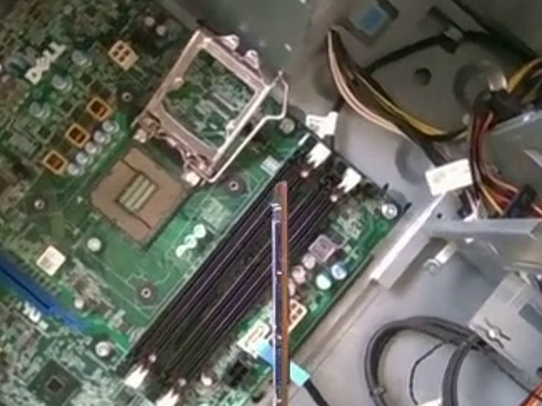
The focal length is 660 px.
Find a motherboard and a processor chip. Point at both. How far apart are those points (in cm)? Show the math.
Motherboard: pixel (55, 261), depth ≈ 35.8 cm
Processor chip: pixel (137, 194), depth ≈ 35.5 cm
Gap in the image plane ≈ 5.7 cm
Depth gap = 35.8 - 35.5 = 0.3 cm
Total distance = √(gap in the image plane² + depth gap²) = √(5.7² + 0.3²) = 5.7 cm
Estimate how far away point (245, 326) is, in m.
0.36
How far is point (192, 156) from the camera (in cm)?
35.2
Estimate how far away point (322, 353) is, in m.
0.38
